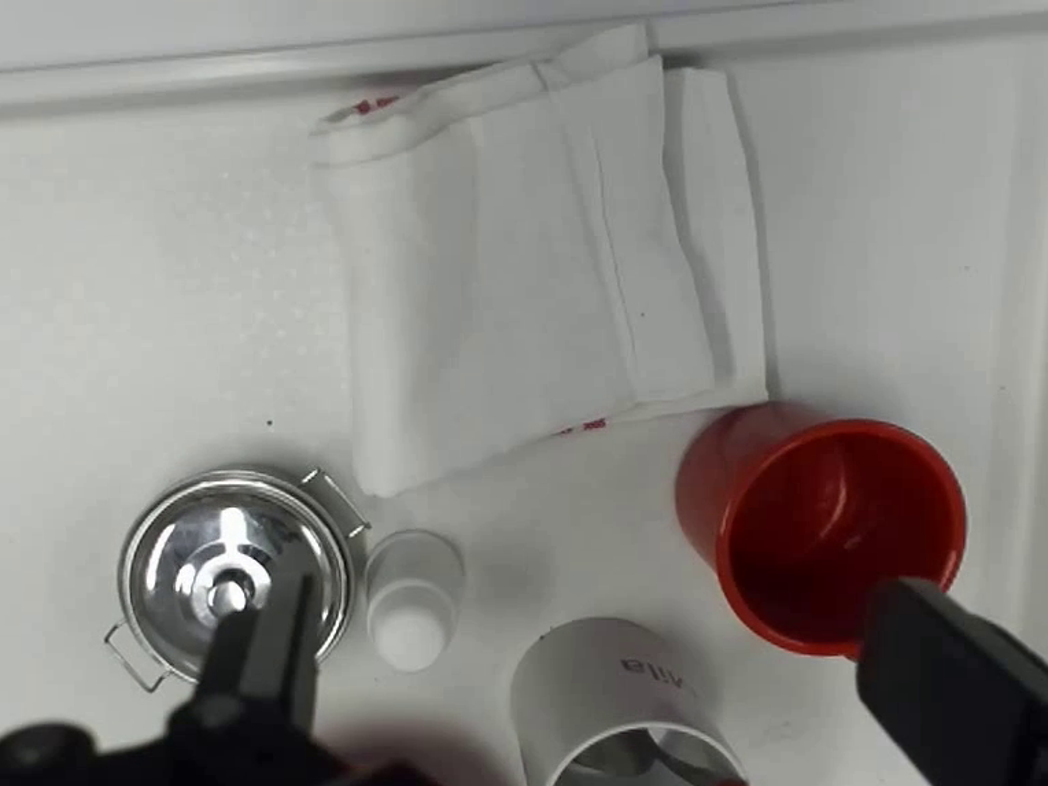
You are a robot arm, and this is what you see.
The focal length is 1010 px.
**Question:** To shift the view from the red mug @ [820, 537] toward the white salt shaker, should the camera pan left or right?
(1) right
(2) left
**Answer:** (2) left

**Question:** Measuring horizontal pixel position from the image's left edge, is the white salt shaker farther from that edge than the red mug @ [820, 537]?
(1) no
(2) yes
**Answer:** (1) no

